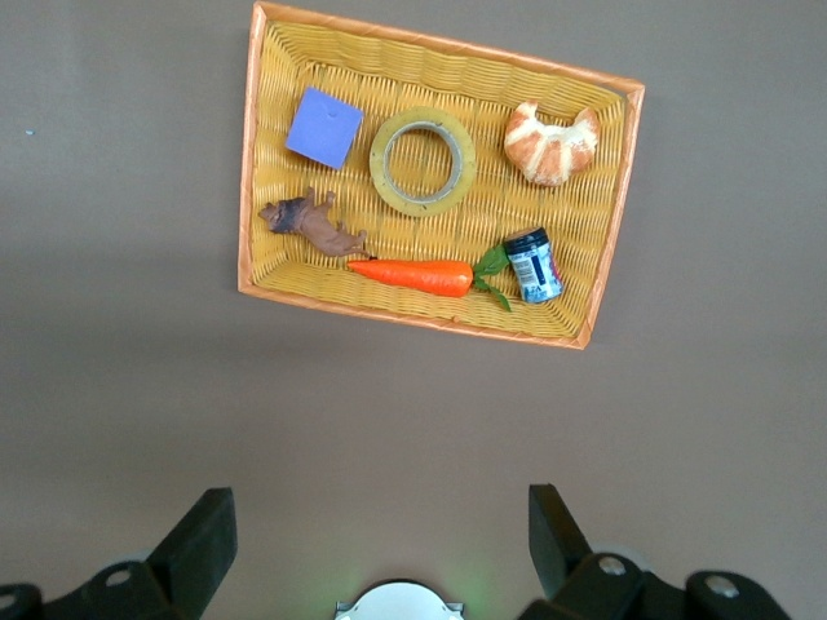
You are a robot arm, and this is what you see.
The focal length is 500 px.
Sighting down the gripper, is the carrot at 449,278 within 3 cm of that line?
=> No
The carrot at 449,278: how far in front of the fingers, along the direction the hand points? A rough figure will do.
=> Roughly 41 cm
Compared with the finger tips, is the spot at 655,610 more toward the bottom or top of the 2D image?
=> Bottom
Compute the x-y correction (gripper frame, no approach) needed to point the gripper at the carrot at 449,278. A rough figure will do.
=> Right 5 cm / up 5 cm
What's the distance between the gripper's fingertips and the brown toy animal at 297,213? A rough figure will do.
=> Roughly 41 cm
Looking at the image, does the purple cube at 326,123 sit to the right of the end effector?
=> No
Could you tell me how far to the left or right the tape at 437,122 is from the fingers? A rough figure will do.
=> Right 4 cm
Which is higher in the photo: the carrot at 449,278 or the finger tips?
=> The carrot at 449,278
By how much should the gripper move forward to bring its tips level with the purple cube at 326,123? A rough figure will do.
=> Roughly 35 cm
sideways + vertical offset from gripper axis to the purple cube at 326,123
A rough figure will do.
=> Left 7 cm / up 21 cm
